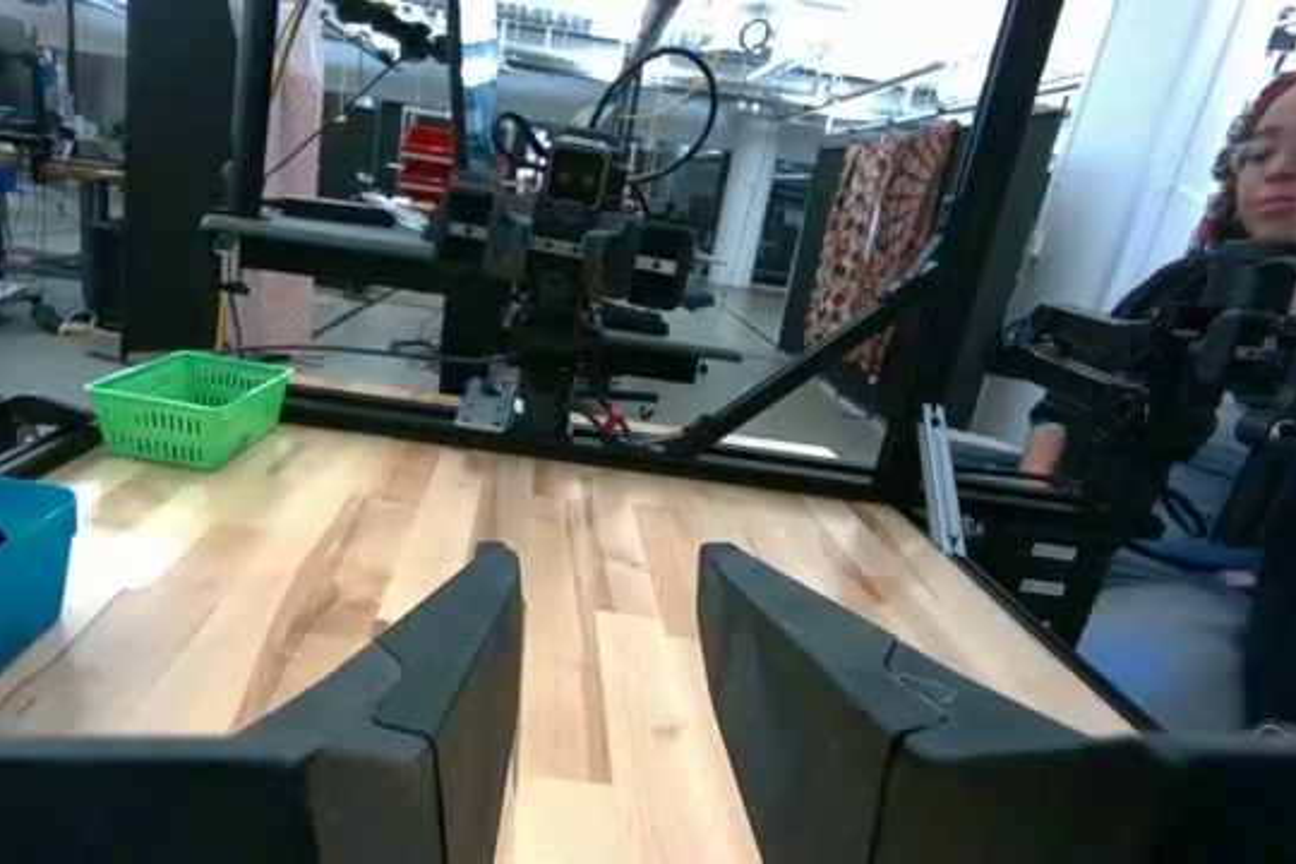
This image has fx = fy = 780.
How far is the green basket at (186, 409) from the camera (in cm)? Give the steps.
Actual size ≈ 15.3 cm
Opposite edges: (89, 392), (276, 423)
Size in pixels = √((276 − 89)² + (423 − 392)²) = 190 px
Depth = focal length × actual size ÷ size in pixels = 780 × 15.3 ÷ 190 = 62.8 cm
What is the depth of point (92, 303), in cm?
399.9
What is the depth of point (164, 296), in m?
3.280
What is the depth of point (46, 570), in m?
0.381
